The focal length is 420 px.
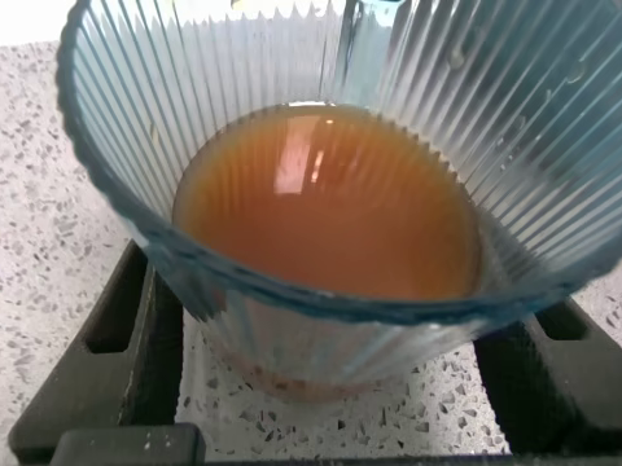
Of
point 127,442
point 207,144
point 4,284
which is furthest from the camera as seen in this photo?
point 4,284

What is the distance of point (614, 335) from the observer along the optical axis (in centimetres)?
16.0

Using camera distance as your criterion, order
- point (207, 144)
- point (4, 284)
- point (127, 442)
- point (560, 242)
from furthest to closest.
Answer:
point (4, 284)
point (207, 144)
point (560, 242)
point (127, 442)

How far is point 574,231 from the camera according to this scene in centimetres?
8.1

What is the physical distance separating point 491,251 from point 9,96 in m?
0.21

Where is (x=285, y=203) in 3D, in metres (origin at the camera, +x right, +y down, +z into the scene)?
(-0.007, -0.008, 0.116)

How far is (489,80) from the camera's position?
0.356 feet

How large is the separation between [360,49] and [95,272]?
119 mm

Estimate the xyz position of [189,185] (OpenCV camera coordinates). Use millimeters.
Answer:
(-33, -13, 111)

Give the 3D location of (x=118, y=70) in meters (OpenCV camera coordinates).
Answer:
(-0.038, -0.032, 0.080)

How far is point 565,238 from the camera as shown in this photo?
0.08m

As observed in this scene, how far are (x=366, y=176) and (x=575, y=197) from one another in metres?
0.05

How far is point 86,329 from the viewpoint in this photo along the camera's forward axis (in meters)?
0.08

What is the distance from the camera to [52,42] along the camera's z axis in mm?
205

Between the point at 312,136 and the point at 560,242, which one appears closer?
the point at 560,242

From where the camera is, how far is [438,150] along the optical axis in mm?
126

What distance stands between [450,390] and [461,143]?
0.08 m

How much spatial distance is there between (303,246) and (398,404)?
6.7 cm

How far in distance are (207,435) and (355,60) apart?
0.12 meters

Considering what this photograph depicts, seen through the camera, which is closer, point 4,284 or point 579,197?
point 579,197

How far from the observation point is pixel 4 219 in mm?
155

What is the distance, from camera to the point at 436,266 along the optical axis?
110 mm

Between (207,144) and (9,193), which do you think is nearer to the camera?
(207,144)
